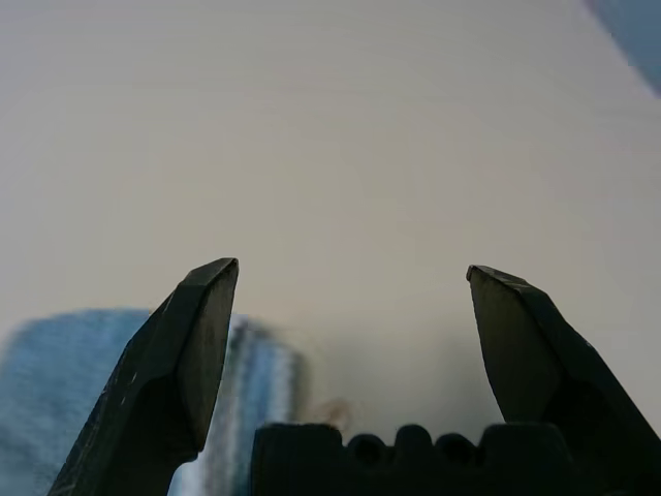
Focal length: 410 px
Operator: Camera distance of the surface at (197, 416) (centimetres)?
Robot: approximately 8.0 centimetres
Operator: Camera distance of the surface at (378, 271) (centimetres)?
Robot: approximately 24.3 centimetres
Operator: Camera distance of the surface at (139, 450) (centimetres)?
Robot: approximately 6.3 centimetres
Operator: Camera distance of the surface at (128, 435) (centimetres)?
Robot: approximately 6.0 centimetres
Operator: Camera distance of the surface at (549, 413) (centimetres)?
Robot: approximately 8.3 centimetres
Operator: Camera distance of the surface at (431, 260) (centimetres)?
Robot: approximately 24.8 centimetres
